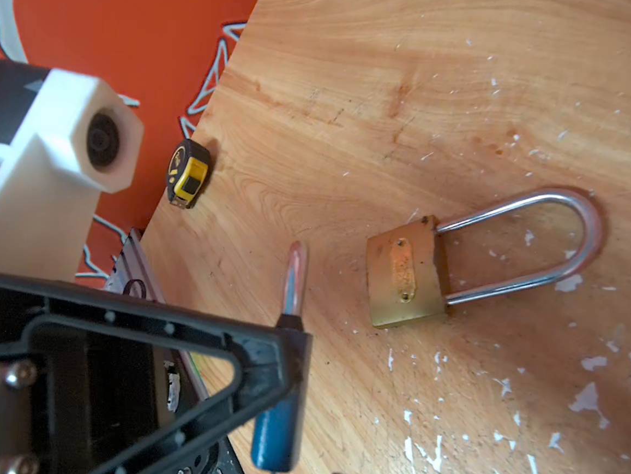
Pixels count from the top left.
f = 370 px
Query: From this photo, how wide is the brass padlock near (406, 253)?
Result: Approx. 45mm
